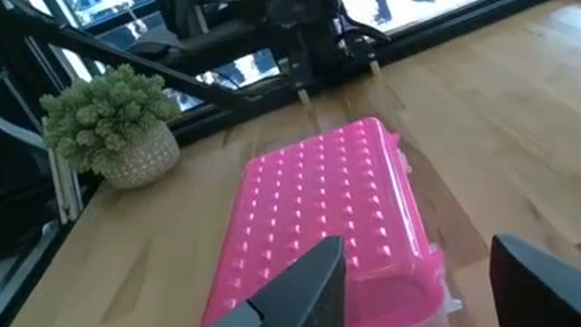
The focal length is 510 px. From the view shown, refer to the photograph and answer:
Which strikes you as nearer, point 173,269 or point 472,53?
point 173,269

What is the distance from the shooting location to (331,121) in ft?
2.003

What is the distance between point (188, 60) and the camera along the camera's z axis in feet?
2.227

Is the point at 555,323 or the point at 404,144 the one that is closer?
the point at 555,323

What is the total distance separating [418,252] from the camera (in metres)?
0.248

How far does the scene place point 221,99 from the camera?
0.717 metres

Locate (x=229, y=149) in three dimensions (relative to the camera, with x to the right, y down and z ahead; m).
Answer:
(-0.073, -0.018, 0.663)

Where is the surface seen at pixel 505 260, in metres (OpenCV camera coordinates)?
(0.040, 0.018, 0.091)

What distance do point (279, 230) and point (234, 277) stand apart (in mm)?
42

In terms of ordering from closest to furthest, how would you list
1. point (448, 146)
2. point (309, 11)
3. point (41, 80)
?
point (448, 146) → point (309, 11) → point (41, 80)

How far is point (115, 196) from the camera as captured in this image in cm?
68.1

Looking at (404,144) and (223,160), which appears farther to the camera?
(223,160)

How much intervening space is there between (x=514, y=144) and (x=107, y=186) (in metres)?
0.543

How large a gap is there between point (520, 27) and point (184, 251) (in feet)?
1.627

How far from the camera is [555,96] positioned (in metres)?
0.444

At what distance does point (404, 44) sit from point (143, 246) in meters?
0.430

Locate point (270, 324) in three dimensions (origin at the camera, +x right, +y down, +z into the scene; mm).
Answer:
(-2, 21, 68)

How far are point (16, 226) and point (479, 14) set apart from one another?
0.728 metres

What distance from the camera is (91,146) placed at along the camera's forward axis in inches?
24.27

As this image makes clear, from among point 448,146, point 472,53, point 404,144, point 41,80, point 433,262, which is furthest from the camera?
point 41,80

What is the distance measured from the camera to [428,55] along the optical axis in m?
0.676

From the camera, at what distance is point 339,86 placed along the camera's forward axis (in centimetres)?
70.8

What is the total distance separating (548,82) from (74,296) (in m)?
0.492
